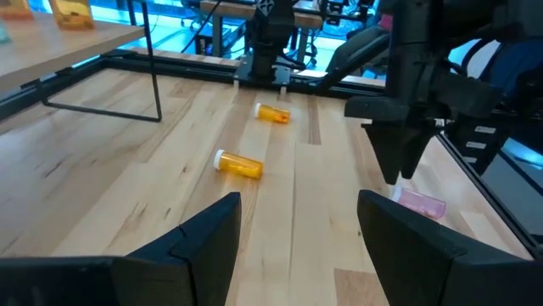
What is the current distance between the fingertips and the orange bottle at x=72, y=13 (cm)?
37.4 centimetres
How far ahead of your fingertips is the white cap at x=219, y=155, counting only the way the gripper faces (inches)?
9.5 inches
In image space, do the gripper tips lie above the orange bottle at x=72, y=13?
No
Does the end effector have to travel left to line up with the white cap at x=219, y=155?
Yes
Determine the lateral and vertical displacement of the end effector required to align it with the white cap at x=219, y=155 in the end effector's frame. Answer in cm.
8.3 centimetres to the left; 6.8 centimetres down
